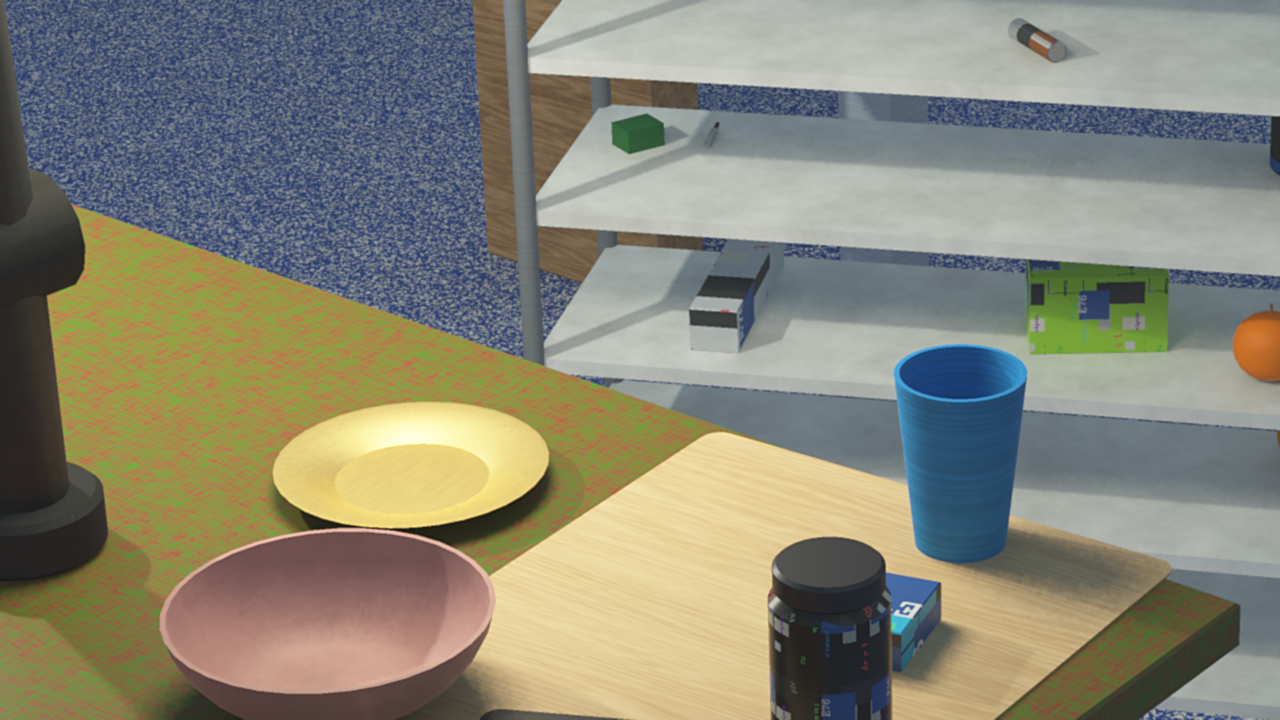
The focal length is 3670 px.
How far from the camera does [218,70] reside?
183.62 inches

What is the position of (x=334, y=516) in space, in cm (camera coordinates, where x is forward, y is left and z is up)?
(210.3, 17.5, -9.0)

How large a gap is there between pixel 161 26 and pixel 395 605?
115.15 inches

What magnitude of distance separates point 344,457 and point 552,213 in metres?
0.95

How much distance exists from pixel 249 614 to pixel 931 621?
0.37 m

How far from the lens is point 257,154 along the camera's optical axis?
14.442ft

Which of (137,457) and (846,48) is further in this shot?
(846,48)

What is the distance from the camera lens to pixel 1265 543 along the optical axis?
3.12m

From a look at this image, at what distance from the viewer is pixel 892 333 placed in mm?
3195

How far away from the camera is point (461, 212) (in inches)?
166.06

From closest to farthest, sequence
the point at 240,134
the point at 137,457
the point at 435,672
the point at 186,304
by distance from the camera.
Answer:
the point at 435,672, the point at 137,457, the point at 186,304, the point at 240,134

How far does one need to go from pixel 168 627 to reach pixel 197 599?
1.77 inches

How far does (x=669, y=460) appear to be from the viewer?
2178 mm

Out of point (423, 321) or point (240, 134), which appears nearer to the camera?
point (423, 321)

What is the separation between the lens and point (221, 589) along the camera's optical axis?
197.9 cm

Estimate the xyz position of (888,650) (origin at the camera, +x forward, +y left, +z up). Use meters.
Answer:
(1.797, -0.122, -0.142)

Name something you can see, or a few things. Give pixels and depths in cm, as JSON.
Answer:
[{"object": "cup", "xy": [960, 446], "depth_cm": 201.0}, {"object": "bowl", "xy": [329, 625], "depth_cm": 199.4}]

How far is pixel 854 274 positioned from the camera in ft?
10.86
